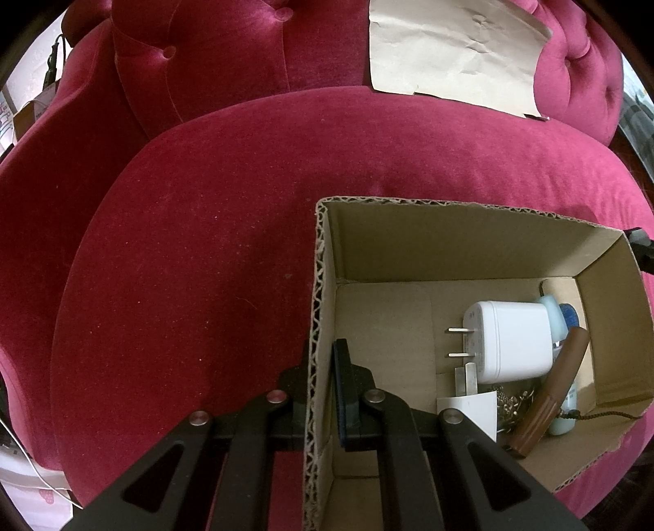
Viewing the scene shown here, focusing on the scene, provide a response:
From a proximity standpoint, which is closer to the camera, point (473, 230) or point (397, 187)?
point (473, 230)

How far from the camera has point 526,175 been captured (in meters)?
0.18

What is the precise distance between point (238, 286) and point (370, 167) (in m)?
0.14

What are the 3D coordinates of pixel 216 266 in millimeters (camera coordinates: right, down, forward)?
(-73, -10, 164)

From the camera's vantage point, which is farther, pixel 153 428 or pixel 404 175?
pixel 404 175

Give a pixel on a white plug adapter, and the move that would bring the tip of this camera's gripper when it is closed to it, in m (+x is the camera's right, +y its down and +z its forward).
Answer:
[515, 339], offset (0.098, -0.005, -0.033)

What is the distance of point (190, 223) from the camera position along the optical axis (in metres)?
0.19

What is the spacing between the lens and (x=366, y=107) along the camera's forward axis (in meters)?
0.24

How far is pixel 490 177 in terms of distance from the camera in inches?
7.02

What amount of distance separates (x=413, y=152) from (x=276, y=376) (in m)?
0.21

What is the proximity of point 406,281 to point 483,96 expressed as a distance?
338mm

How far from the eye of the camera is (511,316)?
103 mm

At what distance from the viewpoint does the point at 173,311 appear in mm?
152

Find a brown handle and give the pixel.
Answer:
[548, 396]

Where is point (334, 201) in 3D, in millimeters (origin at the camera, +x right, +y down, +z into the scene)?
(5, -30, 92)

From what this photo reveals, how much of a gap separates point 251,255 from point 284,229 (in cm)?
2.9

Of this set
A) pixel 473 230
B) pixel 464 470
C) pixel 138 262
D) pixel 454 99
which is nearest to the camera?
pixel 464 470

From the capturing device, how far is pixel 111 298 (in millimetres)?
164

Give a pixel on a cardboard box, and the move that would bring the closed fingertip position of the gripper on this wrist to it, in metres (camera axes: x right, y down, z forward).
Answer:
(458, 229), offset (0.061, -0.058, -0.031)

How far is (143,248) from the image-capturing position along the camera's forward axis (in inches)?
7.21
